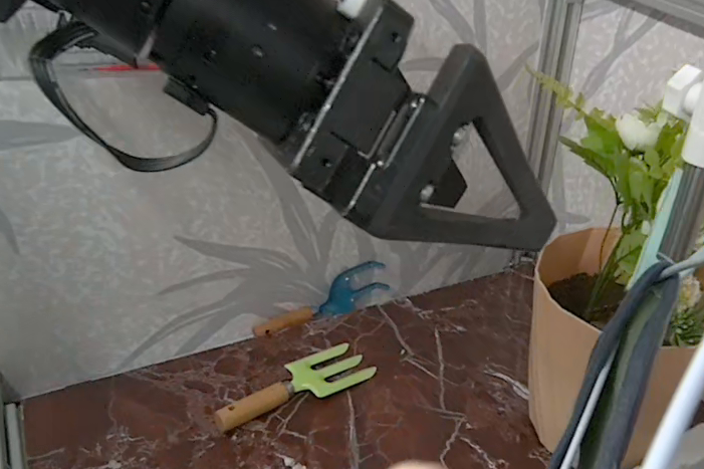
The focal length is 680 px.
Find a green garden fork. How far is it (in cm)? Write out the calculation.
Pixel: (323, 381)
Edges: (214, 414), (362, 359)
Apparent size = sqrt((362 - 214)^2 + (414 - 359)^2) = 158 px
Physical size: about 18.1 cm
Depth = focal length * physical size / apparent size = 680 * 18.1 / 158 = 77.9 cm
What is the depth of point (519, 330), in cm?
88.8
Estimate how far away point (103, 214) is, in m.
0.741
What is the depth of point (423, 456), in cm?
70.8
